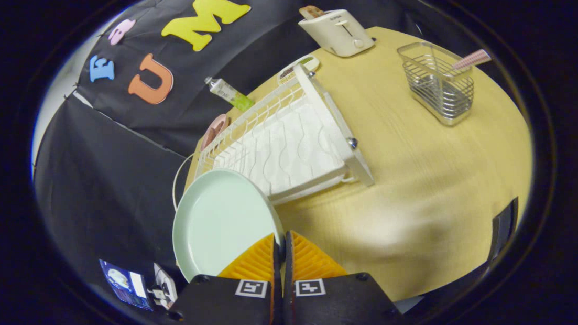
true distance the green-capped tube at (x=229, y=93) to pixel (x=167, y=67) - 18.7 inches
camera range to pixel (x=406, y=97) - 8.7 inches
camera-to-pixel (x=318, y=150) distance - 11.3 inches
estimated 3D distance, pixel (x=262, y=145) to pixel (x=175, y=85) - 27.3 inches
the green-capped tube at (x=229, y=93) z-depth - 19.8 inches
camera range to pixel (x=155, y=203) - 30.1 inches
